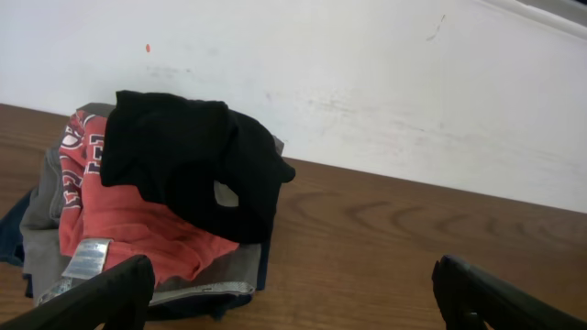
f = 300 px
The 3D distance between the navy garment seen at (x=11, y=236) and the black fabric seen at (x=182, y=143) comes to 9.7 in.
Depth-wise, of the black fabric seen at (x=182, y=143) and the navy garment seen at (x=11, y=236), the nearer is the black fabric.
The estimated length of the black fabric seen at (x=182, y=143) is 7.6 in.
